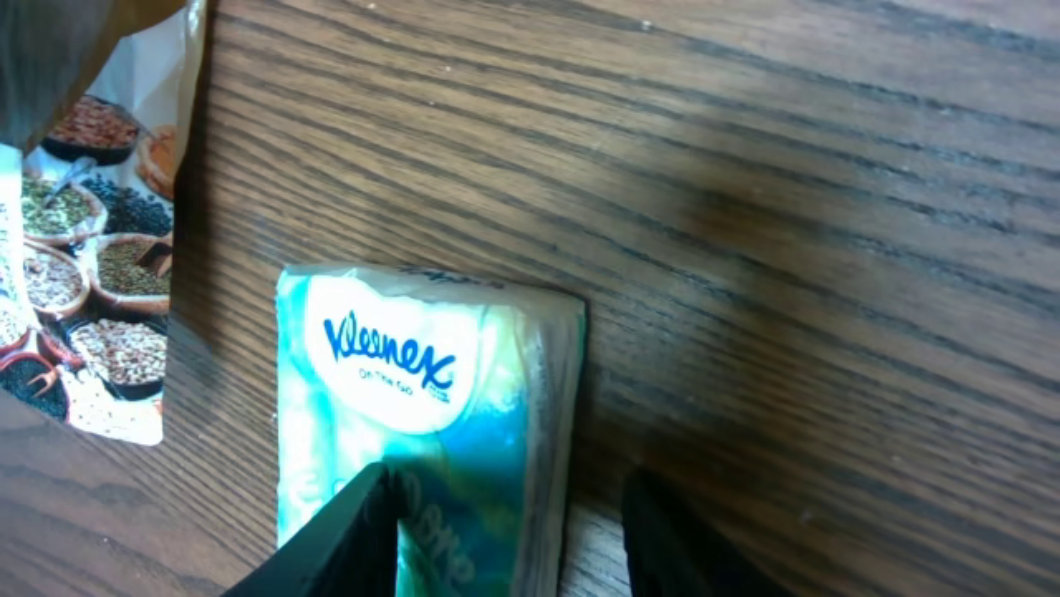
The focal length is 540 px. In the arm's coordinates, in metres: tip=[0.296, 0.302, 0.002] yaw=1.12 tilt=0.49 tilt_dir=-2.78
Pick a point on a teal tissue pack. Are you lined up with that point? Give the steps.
Teal tissue pack: at (433, 413)
Going straight down, the gripper lands at: (523, 493)
Gap right in the picture ≈ -0.011 m
Gap up in the picture ≈ 0.017 m
Picture right, in the arm's axes = (cos(yaw), sin(yaw)) = (cos(1.12), sin(1.12)) = (0.436, 0.900)
Picture up, in the arm's axes = (-sin(yaw), cos(yaw)) = (-0.900, 0.436)
Move = gap right * picture right + gap up * picture up = -0.011 * (0.436, 0.900) + 0.017 * (-0.900, 0.436) = (-0.020, -0.002) m
Target = tip + move = (0.296, 0.302) + (-0.020, -0.002) = (0.276, 0.300) m
Length of the move = sqrt((-0.020)^2 + (-0.002)^2) = 0.02010 m
Lined up (within 0.02 m)? 0.02010 >= 0.02, so no
